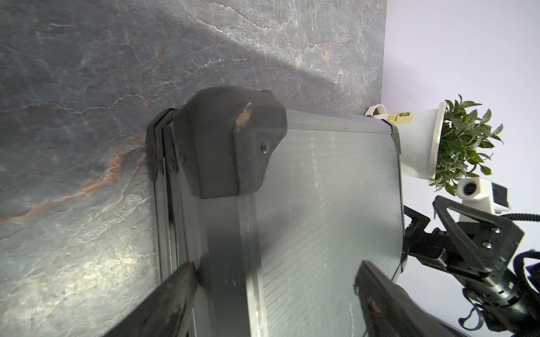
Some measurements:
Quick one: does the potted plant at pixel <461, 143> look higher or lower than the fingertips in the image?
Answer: higher
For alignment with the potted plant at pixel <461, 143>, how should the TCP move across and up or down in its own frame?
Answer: right by 335 mm, down by 29 mm
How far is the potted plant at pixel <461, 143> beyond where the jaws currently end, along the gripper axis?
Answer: about 252 mm
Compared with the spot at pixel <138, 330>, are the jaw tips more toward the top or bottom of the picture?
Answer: top
